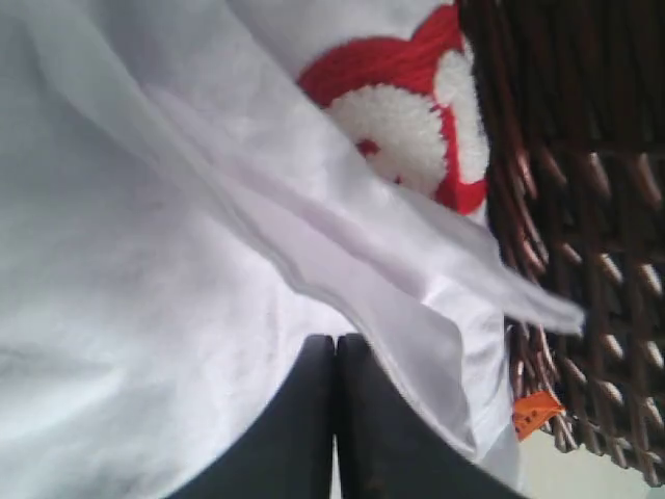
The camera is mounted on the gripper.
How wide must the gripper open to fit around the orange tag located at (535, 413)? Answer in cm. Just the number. 1.6
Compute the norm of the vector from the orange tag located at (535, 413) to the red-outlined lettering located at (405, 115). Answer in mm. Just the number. 164
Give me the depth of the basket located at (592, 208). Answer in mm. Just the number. 182
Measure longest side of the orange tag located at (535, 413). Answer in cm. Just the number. 2.4
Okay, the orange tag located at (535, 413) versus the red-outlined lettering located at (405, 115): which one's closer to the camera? red-outlined lettering
